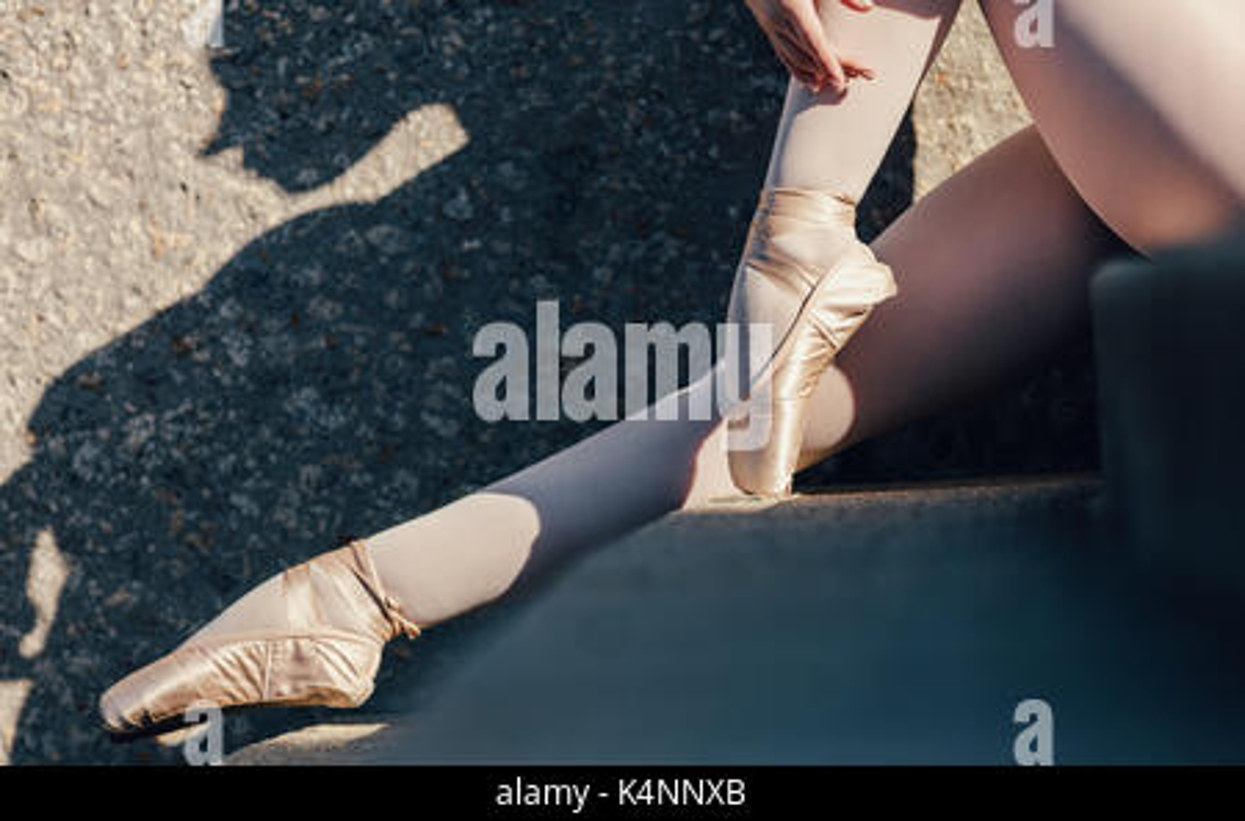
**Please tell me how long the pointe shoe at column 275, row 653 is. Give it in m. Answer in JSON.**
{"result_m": 0.24}

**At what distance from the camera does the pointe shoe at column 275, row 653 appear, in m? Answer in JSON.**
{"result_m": 1.46}

